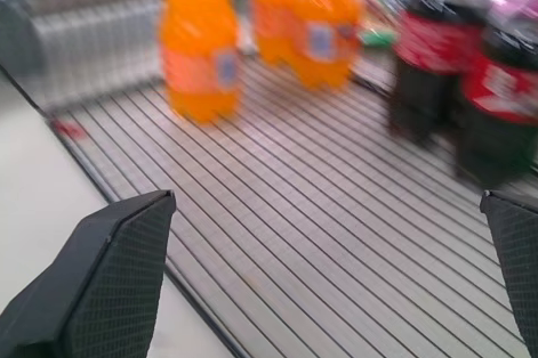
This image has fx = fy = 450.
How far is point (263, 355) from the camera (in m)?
0.22
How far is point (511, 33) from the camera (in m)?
0.26
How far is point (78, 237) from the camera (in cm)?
7.1
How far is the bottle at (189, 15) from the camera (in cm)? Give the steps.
Actual span ≈ 5.4 cm
Opposite edges: (160, 19), (233, 10)
Span in pixels = √((233 − 160)² + (19 − 10)²) = 74 px
Distance from the camera = focal length × actual span / span in pixels = 450 × 5.4 / 74 = 32.8 cm
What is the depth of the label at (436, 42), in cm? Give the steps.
Actual span ≈ 3.2 cm
Opposite edges: (431, 70), (441, 22)
Span in pixels = √((441 − 431)² + (70 − 22)²) = 49 px
Distance from the camera = focal length × actual span / span in pixels = 450 × 3.2 / 49 = 29.4 cm
